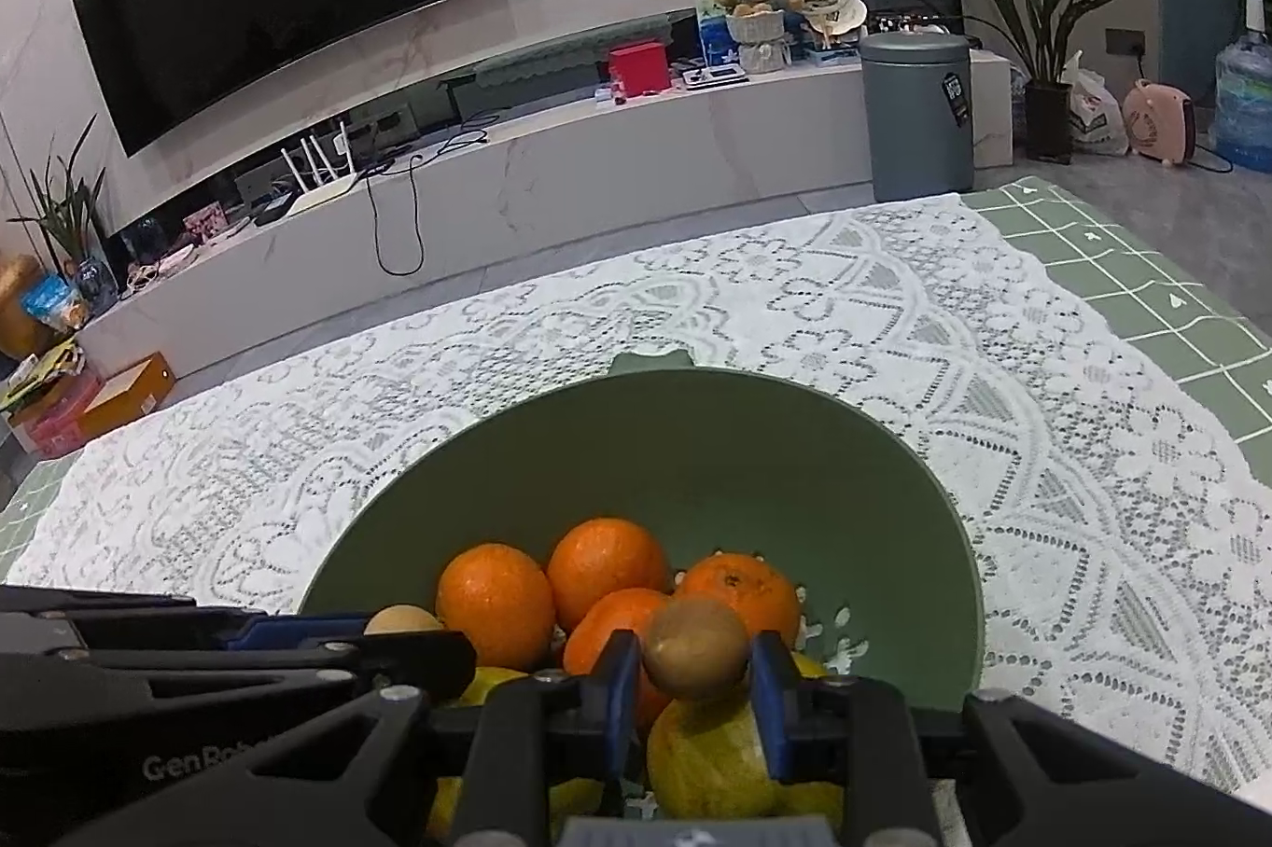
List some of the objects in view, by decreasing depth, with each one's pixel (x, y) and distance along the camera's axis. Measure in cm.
red box: [642, 68], 149.1 cm
pink portable heater: [1160, 121], 147.8 cm
gray trash can: [917, 87], 125.2 cm
green bowl: [799, 479], 23.6 cm
orange fruit: [598, 558], 23.5 cm
orange fruit: [764, 600], 22.2 cm
orange fruit: [495, 594], 21.9 cm
orange fruit: [632, 609], 20.2 cm
yellow fruit: [705, 760], 15.9 cm
yellow fruit: [825, 799], 14.5 cm

